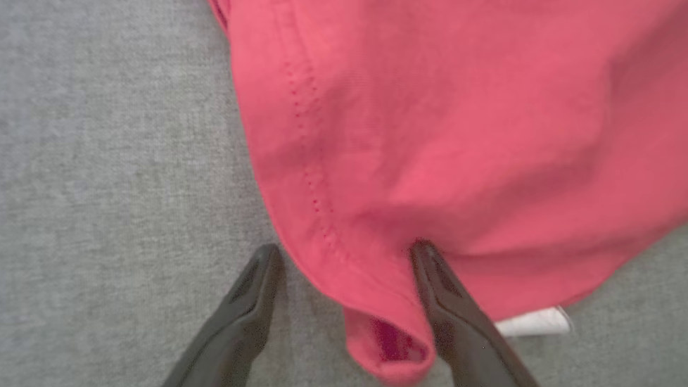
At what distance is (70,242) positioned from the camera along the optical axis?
89mm

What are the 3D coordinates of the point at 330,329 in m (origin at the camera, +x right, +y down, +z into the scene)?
(-0.004, 0.039, 0.096)

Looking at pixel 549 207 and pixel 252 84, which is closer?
pixel 252 84

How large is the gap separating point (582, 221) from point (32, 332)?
0.16m

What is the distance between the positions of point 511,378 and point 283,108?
2.88 inches

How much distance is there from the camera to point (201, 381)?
0.200 ft

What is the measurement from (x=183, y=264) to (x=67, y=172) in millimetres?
41

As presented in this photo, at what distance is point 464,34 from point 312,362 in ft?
0.38

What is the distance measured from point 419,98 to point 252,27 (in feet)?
0.16

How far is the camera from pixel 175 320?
8.8 centimetres

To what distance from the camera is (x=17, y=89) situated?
0.10 meters

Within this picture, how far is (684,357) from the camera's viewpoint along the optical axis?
0.396 feet

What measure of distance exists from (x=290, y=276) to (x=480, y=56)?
0.310 ft

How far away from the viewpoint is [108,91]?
10.3 centimetres

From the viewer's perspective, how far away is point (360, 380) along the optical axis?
9.5 centimetres

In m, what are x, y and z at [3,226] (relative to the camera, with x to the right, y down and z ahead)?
(-0.090, 0.009, 0.087)

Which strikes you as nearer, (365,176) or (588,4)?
(365,176)

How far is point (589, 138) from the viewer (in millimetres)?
110

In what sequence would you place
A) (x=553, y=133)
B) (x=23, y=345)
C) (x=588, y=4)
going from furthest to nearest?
(x=588, y=4) > (x=553, y=133) > (x=23, y=345)

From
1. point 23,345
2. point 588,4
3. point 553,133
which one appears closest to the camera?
point 23,345

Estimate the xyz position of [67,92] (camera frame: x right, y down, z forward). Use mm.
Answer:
(-81, -30, 101)

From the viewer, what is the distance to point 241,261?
9.6cm

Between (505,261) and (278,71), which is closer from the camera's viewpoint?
(278,71)
